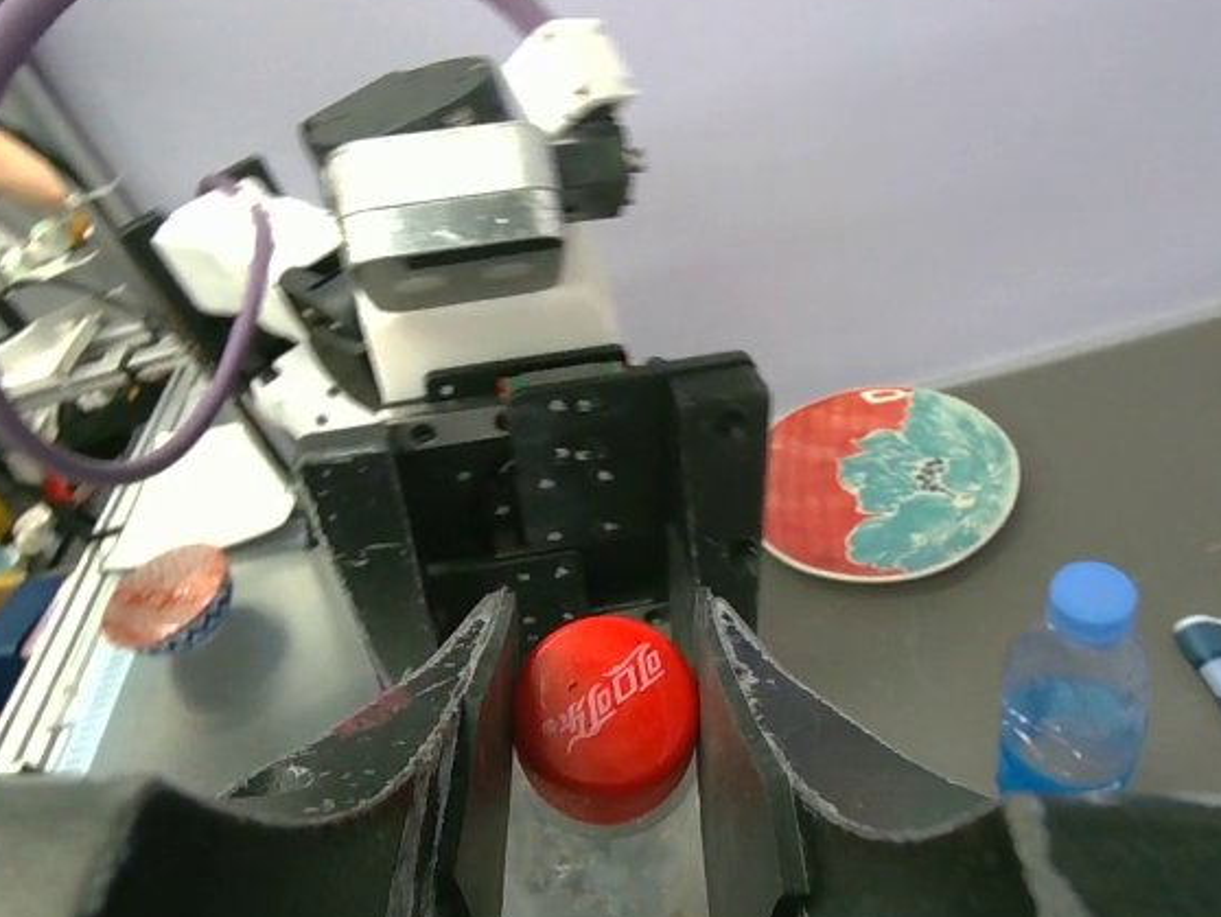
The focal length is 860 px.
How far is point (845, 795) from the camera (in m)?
0.073
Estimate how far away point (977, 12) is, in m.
0.629
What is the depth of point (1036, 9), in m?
0.632
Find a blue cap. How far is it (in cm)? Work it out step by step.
Location: (1095, 600)
Edges: (1092, 563), (1092, 646)
Apparent size = 646 - 563 = 83 px
Actual size ≈ 3.5 cm
Distance from the camera = focal length · actual size / apparent size = 860 · 3.5 / 83 = 36.3 cm
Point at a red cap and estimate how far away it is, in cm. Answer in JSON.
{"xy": [607, 690], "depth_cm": 10.1}
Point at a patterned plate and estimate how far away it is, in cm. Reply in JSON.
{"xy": [893, 480], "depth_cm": 70.3}
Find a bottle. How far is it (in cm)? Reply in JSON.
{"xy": [1075, 672], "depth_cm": 37.0}
